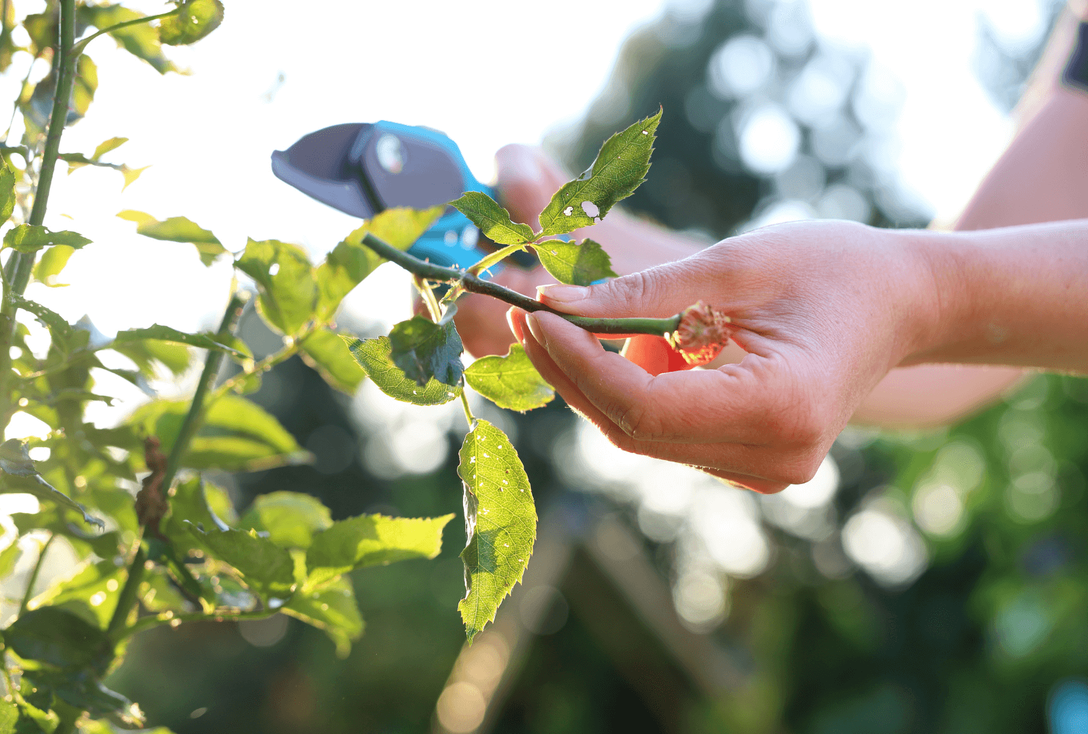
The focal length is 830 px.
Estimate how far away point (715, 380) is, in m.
0.249
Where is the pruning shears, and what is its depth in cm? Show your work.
Pixel: (389, 181)
Endpoints: (277, 150), (533, 259)
Size in pixels = √((533 - 277)² + (259 - 150)²) = 278 px
True size ≈ 11.8 cm
Depth = focal length × true size / size in pixels = 830 × 11.8 / 278 = 35.2 cm
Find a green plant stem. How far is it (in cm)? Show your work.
Pixel: (177, 456)
Endpoints: (112, 635), (239, 293)
Size in pixels = √((239 - 112)² + (635 - 293)²) = 365 px
True size ≈ 12.7 cm
Depth = focal length × true size / size in pixels = 830 × 12.7 / 365 = 28.9 cm
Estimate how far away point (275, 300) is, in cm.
28.5
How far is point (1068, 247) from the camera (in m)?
0.366
